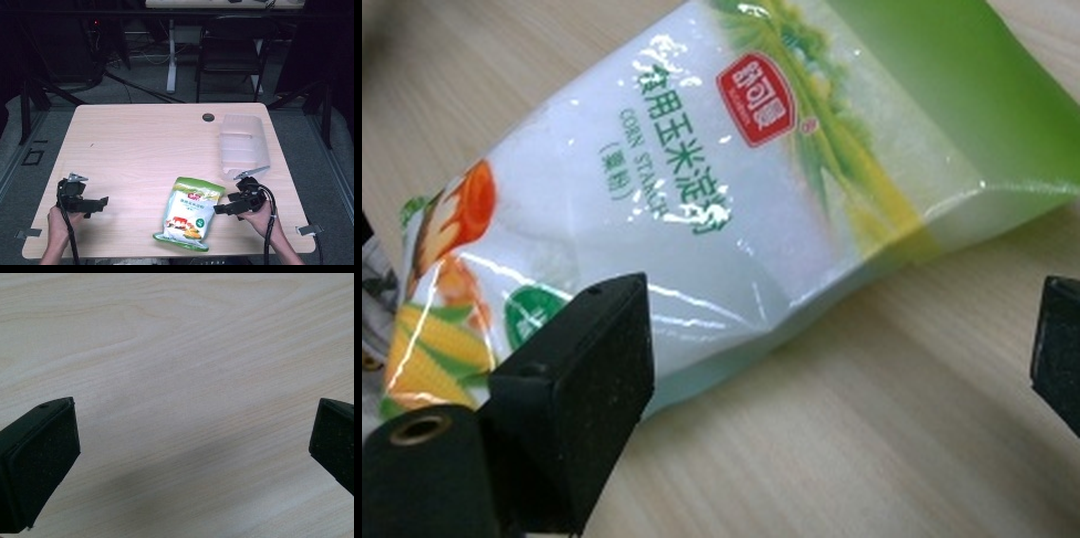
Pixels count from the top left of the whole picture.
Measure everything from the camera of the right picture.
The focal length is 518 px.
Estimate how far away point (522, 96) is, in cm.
25.1
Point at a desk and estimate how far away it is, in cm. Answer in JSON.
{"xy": [912, 439], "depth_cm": 13.3}
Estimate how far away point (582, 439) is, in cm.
6.9
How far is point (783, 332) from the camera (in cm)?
12.6
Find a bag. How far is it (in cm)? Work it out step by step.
Pixel: (746, 189)
Opposite edges: (392, 350), (1008, 31)
Size in the image = sqrt((1008 - 392)^2 + (350 - 31)^2) = 694 px
Actual size: about 19.2 cm
Depth = focal length * actual size / size in the image = 518 * 19.2 / 694 = 14.3 cm
